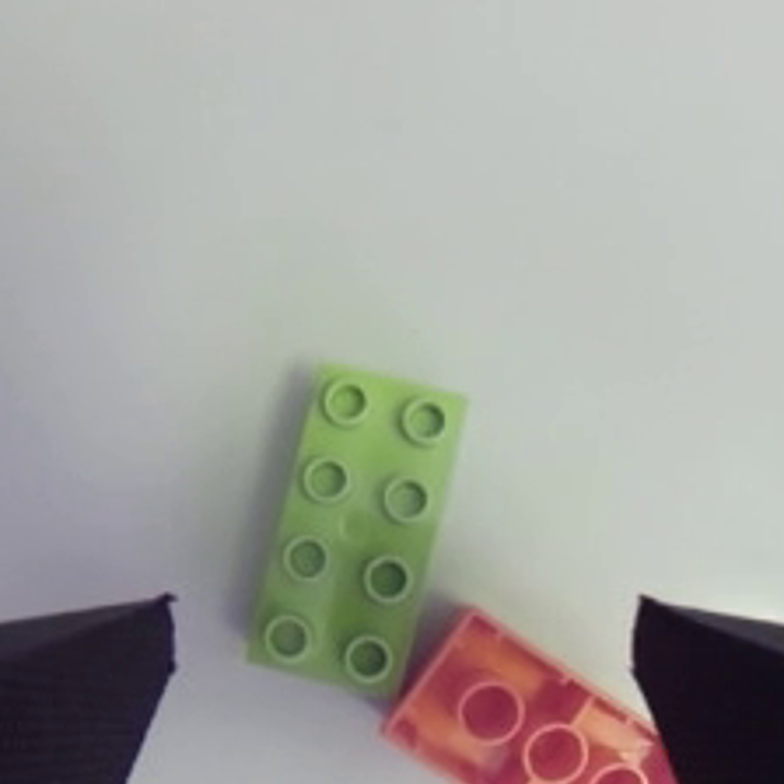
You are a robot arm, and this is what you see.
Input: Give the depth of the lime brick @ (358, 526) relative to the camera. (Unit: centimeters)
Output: 15.4 centimeters
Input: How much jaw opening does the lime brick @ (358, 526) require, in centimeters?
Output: 3.1 centimeters
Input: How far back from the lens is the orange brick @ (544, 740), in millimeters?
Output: 147 millimeters
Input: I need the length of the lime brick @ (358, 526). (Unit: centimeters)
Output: 6.2 centimeters
